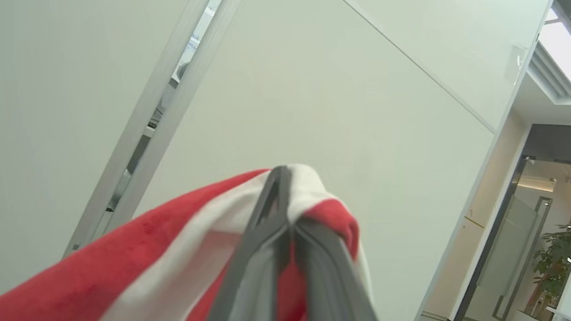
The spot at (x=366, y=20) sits 0.76 metres from the camera.
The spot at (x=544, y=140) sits 3.36 metres from the camera.
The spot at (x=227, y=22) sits 0.63 metres from the camera.
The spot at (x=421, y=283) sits 1.00 metres from the camera.
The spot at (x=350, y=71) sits 0.77 metres from the camera.
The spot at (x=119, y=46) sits 0.57 metres from the camera.
